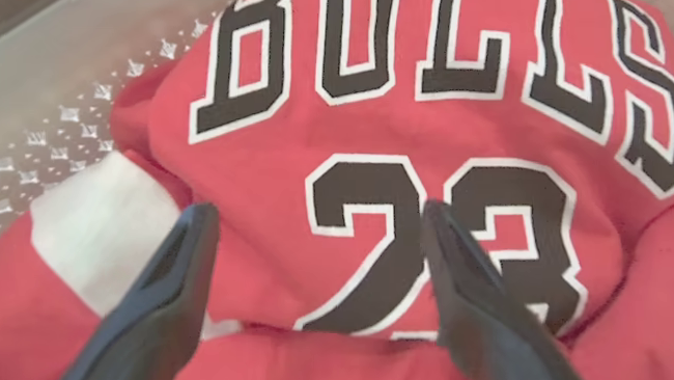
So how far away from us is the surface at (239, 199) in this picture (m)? 0.142 metres
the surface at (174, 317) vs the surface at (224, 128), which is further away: the surface at (224, 128)
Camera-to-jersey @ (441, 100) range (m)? 0.150 metres
